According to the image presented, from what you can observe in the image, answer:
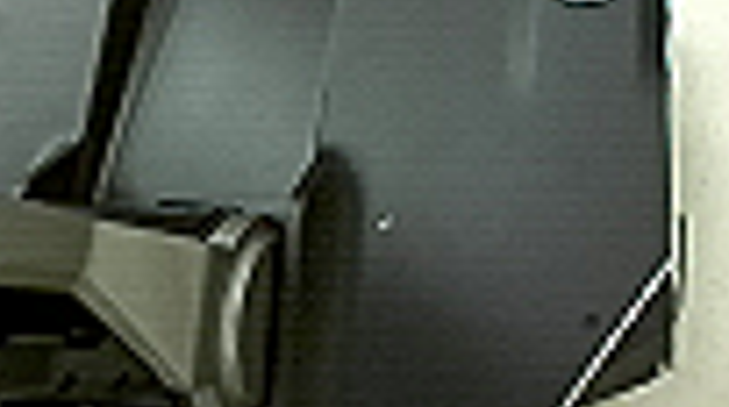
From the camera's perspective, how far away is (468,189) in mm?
421

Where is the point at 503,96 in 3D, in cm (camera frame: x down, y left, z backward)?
(-7.2, -9.4, -42.9)

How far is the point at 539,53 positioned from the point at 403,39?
9.4 cm

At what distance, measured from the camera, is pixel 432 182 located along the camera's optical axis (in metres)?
0.426

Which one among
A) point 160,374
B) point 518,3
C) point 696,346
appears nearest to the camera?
point 160,374

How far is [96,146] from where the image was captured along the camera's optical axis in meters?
0.518

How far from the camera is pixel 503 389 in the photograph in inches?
15.39

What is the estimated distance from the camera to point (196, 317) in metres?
0.347

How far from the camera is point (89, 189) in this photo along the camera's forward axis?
20.29 inches

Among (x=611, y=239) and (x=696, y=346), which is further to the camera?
(x=696, y=346)

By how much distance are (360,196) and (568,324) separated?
154 millimetres

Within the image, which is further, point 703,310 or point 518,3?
point 703,310

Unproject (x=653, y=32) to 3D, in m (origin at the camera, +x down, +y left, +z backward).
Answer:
(-0.113, -0.190, -0.414)

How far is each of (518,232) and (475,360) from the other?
0.279 feet

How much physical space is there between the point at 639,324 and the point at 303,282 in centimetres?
21.3

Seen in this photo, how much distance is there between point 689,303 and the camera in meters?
0.616

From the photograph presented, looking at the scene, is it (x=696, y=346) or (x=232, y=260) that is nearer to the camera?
(x=232, y=260)

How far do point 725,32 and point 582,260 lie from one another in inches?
14.58

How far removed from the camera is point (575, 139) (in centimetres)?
41.4

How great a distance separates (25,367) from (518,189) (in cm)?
29.0

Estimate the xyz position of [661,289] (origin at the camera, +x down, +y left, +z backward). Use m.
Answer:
(0.053, -0.182, -0.390)

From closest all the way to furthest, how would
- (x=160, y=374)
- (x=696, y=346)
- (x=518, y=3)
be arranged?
(x=160, y=374)
(x=518, y=3)
(x=696, y=346)

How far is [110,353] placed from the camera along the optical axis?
336mm
